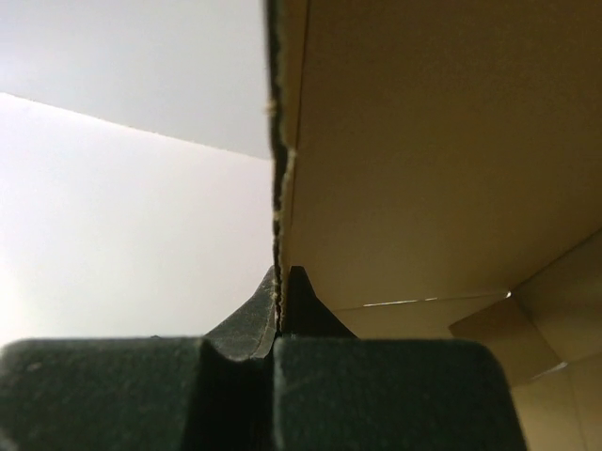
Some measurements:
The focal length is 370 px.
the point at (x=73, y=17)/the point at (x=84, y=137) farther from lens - the point at (x=84, y=137)
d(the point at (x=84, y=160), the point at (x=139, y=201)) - 15.3 cm
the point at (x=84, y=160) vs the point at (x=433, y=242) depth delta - 58.7 cm
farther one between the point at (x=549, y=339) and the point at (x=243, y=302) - the point at (x=243, y=302)
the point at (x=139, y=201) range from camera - 77.6 cm
